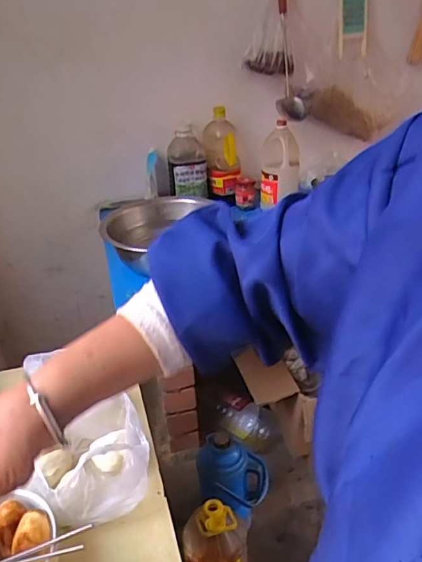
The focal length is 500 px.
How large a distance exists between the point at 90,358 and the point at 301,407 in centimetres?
111.9

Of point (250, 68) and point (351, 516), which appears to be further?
point (250, 68)

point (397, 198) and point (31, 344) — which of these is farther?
point (31, 344)

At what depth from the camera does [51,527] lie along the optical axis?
654 mm

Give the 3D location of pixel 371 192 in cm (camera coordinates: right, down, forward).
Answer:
(10.1, -5.5, 32.0)

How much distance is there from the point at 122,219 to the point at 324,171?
745mm

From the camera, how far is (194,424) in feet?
5.25

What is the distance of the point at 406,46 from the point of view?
160.7 centimetres

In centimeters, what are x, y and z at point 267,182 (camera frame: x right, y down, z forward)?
(16.9, -29.0, 150.0)

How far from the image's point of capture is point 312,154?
1.71 metres

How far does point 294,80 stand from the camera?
5.101ft

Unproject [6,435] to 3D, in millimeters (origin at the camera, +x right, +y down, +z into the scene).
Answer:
(-144, 109, 352)

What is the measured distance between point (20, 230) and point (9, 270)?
5.58 inches

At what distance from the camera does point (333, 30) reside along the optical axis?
1535 millimetres

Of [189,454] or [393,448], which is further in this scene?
[189,454]

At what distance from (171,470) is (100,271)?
726 millimetres

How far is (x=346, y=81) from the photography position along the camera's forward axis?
161.2 cm

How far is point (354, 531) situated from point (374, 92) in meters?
1.63

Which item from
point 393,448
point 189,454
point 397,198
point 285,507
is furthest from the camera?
point 189,454

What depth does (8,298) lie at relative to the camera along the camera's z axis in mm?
1641

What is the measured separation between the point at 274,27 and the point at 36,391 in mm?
1418

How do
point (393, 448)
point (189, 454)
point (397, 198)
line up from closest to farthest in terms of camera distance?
point (393, 448) < point (397, 198) < point (189, 454)

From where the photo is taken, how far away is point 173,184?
5.282ft
